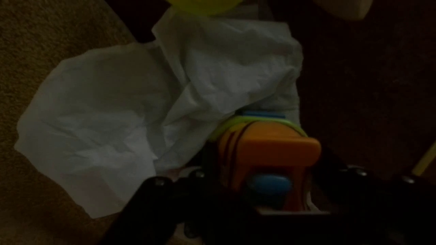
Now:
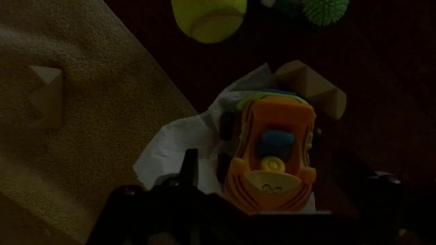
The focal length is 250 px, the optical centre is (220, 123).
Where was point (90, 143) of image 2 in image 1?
out of view
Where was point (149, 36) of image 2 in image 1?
out of view
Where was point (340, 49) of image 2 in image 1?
out of view
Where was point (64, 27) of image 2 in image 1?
out of view
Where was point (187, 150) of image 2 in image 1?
on the gripper
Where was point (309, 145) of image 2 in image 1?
moved
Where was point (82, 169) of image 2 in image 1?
out of view
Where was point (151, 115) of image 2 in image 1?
[54, 39]
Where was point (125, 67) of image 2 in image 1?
out of view
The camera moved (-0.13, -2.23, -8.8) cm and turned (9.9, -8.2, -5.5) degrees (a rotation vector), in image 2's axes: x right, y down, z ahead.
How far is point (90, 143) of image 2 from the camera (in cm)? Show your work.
Match in image 1: out of view, so can't triangulate
Depth by eye ~ 27.0 cm
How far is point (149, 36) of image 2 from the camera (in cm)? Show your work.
Match in image 1: out of view, so can't triangulate
Depth by eye ~ 25.1 cm
